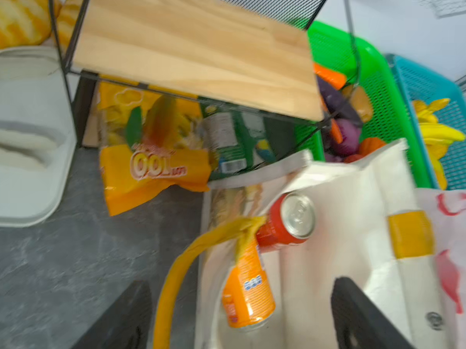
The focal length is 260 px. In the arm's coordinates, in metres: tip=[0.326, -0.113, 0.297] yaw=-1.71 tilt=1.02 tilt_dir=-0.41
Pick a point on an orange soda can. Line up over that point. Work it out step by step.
Orange soda can: at (249, 304)
Spot straight below the gripper: (141, 298)
Error right in the picture ≈ 0.116 m
Error up in the picture ≈ -0.007 m
Picture right, in the arm's axes = (cos(yaw), sin(yaw)) = (cos(-1.71), sin(-1.71)) = (-0.139, -0.990)
Picture up, in the arm's axes = (-sin(yaw), cos(yaw)) = (0.990, -0.139)
Move = error right × picture right + error up × picture up = 0.116 × (-0.139, -0.990) + (-0.007) × (0.990, -0.139) = (-0.023, -0.114) m
New position = tip + move = (0.326, -0.113) + (-0.023, -0.114) = (0.303, -0.227) m
Length of the move = √((-0.023)² + (-0.114)²) = 0.116 m
Already lined up (within 0.02 m)? 0.116 ≥ 0.02, so no
